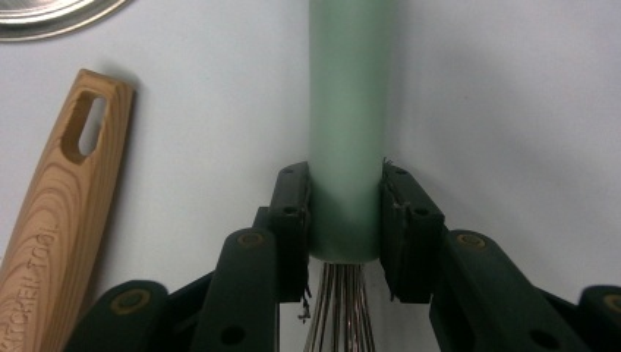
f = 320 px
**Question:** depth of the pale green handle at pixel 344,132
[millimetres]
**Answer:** 82 mm from the camera.

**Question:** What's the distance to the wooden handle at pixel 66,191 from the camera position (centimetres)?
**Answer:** Looks like 9.6 cm.

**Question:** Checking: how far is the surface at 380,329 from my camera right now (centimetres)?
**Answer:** It's roughly 11.5 cm from the lens.

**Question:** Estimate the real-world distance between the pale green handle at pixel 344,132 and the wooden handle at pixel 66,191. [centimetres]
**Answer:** Best guess: 8.6 cm.

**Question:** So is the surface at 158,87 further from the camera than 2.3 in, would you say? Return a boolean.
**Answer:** True

